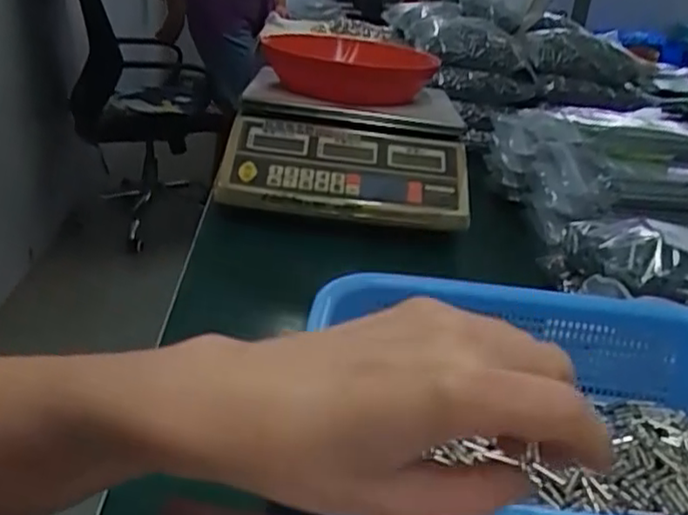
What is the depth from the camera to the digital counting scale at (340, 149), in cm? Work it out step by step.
Opposite edges: (225, 144), (468, 173)
Actual size across the line of sight ≈ 27.6 cm
Size in pixels = √((468 − 225)² + (173 − 144)²) = 245 px
Focal length ≈ 660 px
Depth = focal length × actual size ÷ size in pixels = 660 × 27.6 ÷ 245 = 74.4 cm
